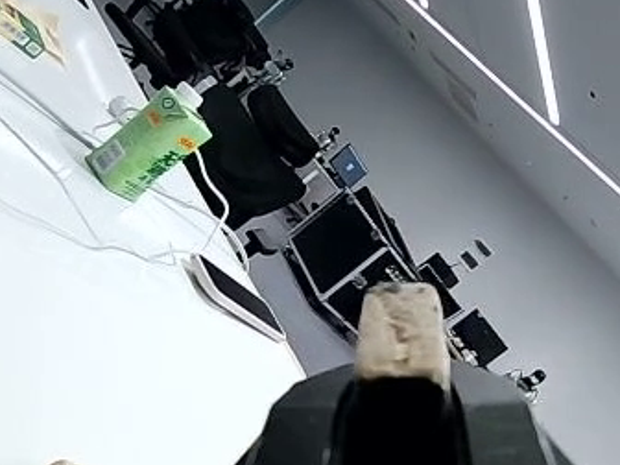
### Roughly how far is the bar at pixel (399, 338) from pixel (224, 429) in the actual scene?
16.9 inches.

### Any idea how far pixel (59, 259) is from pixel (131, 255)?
4.7 inches.

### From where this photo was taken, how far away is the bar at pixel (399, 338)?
3.1 inches.

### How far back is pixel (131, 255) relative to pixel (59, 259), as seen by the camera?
4.7 inches.

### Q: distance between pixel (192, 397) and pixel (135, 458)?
4.6 inches.

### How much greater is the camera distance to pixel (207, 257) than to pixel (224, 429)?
12.1 inches.

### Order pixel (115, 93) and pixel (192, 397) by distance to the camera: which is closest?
Pixel (192, 397).

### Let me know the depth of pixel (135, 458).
13.9 inches.

